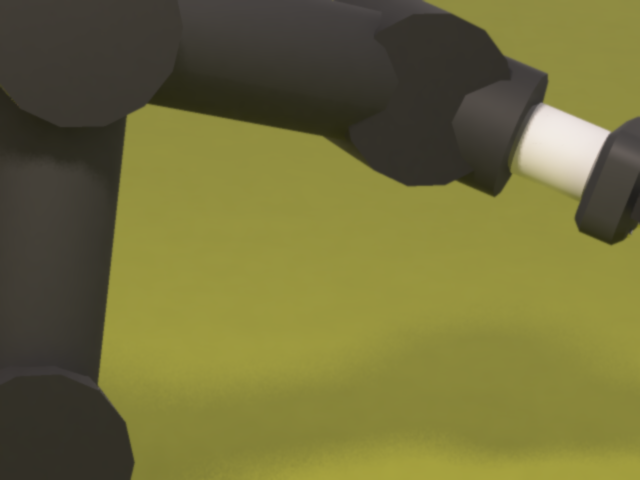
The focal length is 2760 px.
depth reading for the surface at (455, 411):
1.78 m
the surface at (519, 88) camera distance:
1.43 m
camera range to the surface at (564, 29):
3.52 m
